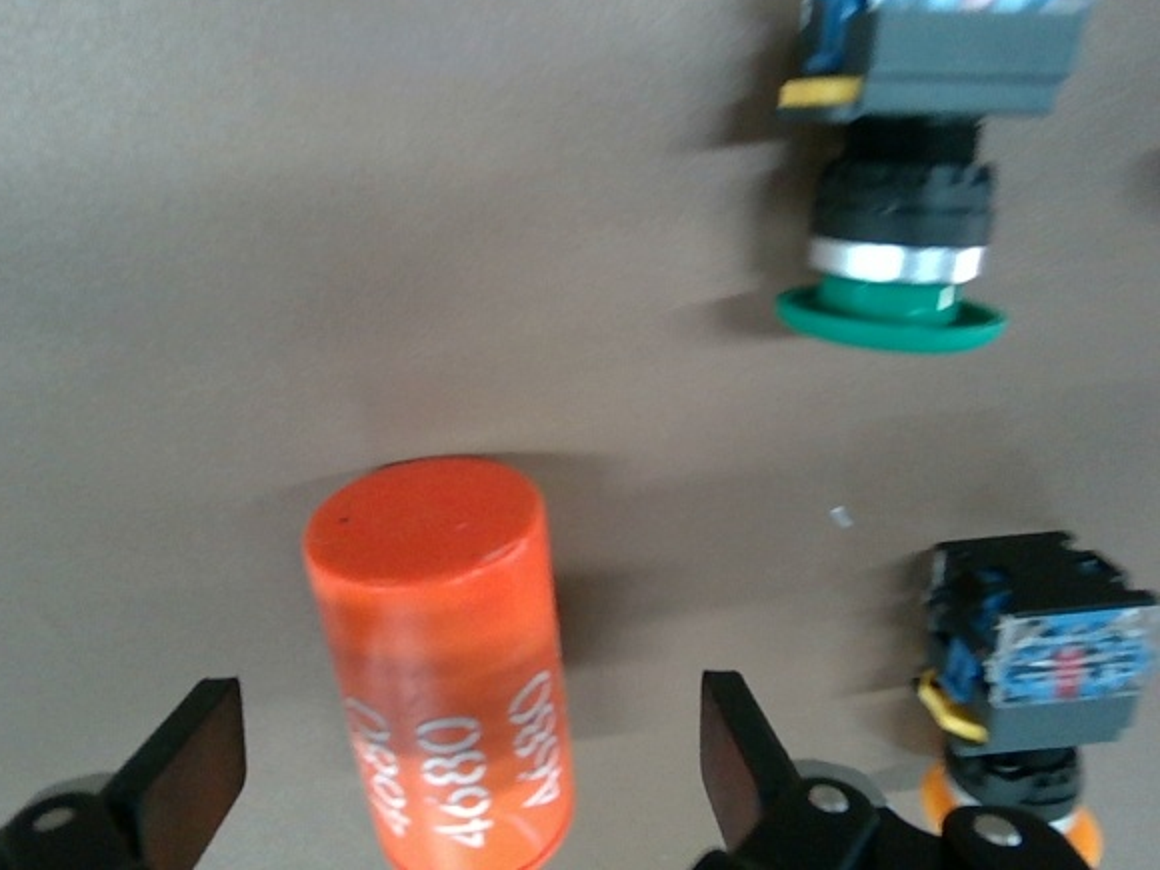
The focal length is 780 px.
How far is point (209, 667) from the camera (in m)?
0.18
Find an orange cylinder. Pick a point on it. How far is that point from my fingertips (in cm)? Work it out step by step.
Where the fingertips would meet: pixel (477, 691), depth: about 16.4 cm
Orange cylinder: pixel (429, 555), depth: about 13.8 cm
Forward = object depth - fingertip depth = 13.8 - 16.4 = -2.6 cm
Right of the fingertips: about -0.7 cm
Down from the fingertips: about -3.4 cm
Total distance = sqrt(forward^2 + right^2 + down^2) = sqrt((-2.6)^2 + (-0.7)^2 + (-3.4)^2) = 4.3 cm
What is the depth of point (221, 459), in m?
0.16
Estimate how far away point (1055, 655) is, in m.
0.16
